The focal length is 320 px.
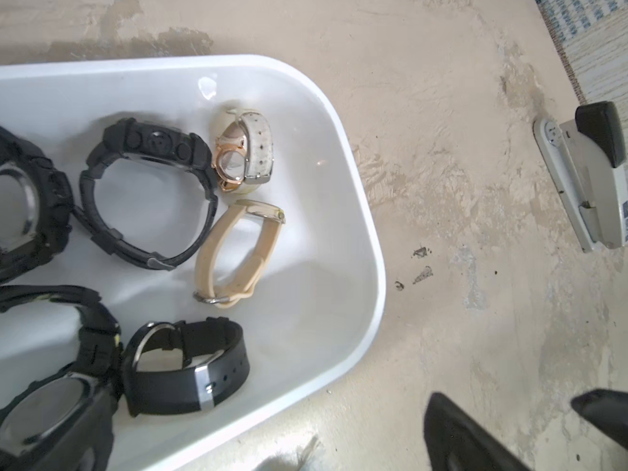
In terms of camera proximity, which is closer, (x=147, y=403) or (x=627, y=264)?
(x=147, y=403)

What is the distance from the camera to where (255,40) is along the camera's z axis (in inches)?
9.49

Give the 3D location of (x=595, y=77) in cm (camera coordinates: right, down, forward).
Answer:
(37.0, -19.8, 47.7)

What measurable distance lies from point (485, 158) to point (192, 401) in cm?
34.4

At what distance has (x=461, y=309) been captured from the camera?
0.30 meters

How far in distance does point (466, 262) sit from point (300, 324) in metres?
0.18

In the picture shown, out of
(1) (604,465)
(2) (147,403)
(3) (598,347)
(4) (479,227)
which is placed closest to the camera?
(2) (147,403)

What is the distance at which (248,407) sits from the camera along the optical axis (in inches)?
5.69

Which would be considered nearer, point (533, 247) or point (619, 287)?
point (533, 247)

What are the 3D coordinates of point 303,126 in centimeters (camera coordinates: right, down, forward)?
(-0.9, -6.7, 20.9)

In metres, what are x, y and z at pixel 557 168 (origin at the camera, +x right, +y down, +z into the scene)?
(0.266, -0.071, 0.394)

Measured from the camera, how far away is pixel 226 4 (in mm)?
234

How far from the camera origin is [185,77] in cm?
14.9

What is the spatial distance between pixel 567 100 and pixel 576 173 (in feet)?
0.38

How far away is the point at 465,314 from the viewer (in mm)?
303

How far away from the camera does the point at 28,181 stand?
130mm

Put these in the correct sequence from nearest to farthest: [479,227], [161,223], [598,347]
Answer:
[161,223] → [479,227] → [598,347]

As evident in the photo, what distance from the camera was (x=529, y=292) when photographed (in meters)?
0.35

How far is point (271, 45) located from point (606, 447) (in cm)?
48.1

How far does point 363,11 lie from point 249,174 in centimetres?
22.7

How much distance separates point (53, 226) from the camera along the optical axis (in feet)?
0.43

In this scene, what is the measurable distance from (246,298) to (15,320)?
0.12 m
